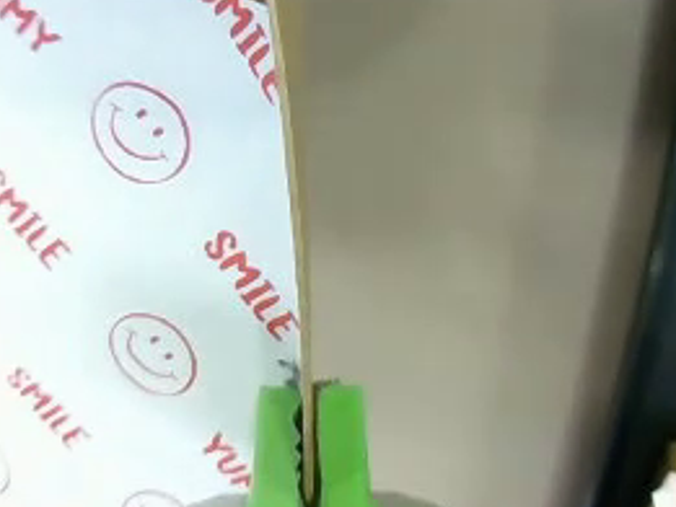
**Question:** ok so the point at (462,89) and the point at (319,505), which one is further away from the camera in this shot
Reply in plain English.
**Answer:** That's the point at (462,89).

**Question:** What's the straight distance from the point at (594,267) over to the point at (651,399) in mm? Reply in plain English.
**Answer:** Straight line: 59 mm.

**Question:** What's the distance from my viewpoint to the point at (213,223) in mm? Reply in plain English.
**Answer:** About 135 mm from the camera.

